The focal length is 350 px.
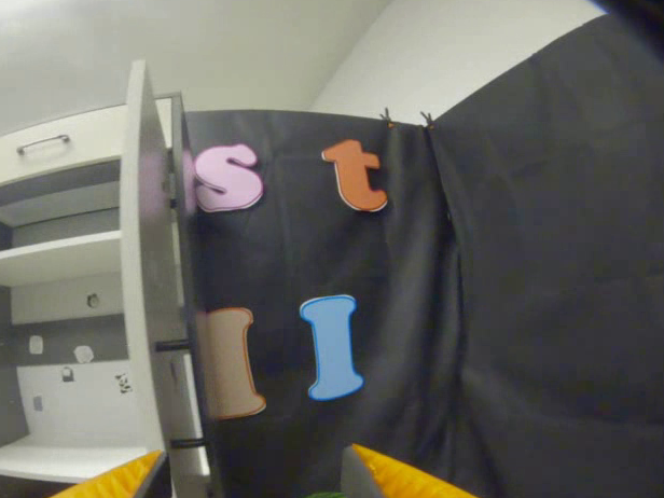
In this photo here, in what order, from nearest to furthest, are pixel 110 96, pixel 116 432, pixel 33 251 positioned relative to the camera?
1. pixel 33 251
2. pixel 116 432
3. pixel 110 96

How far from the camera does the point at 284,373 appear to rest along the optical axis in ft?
2.611

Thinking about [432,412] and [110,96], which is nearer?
[432,412]

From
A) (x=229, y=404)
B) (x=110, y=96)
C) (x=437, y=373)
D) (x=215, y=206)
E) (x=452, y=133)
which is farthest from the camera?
(x=110, y=96)

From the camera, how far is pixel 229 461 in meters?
0.706

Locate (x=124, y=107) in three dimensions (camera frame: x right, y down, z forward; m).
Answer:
(-0.354, -0.323, 0.511)

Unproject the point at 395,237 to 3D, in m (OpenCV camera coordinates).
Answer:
(0.183, -0.041, 0.991)

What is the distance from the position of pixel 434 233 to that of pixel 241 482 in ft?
3.218

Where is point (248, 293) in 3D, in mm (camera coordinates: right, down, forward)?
(-202, 122, 811)

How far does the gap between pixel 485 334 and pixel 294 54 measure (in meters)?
2.112

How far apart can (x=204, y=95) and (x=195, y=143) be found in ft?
5.465

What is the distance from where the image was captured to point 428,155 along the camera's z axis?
1.113 metres

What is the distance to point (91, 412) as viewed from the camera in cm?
54.0

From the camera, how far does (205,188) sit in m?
0.835

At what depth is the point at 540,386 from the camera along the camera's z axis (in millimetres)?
705

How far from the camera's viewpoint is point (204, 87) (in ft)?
6.808

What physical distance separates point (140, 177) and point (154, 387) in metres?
0.199

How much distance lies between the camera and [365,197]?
0.989 meters

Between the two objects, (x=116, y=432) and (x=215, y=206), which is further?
(x=215, y=206)

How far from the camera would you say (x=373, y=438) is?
83.1 cm

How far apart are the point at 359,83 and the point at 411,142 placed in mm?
1051

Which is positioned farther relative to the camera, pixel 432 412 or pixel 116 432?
pixel 432 412

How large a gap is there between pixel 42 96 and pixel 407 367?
8.598 feet
